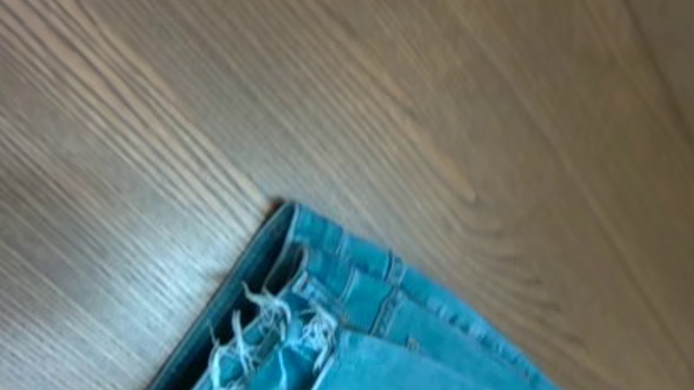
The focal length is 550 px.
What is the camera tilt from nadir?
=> 28°.
